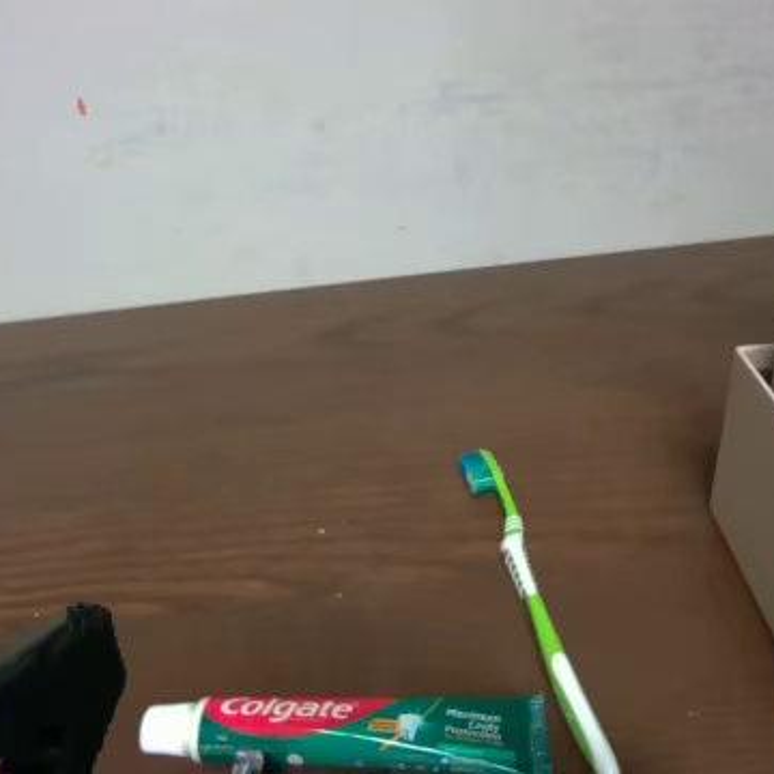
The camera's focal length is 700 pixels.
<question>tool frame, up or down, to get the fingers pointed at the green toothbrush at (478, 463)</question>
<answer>down</answer>
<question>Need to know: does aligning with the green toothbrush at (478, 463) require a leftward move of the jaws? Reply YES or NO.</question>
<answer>NO</answer>
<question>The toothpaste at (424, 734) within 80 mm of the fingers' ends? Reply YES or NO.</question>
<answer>NO</answer>
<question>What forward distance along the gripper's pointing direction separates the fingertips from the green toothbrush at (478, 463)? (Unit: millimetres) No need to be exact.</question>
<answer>roughly 254 mm</answer>
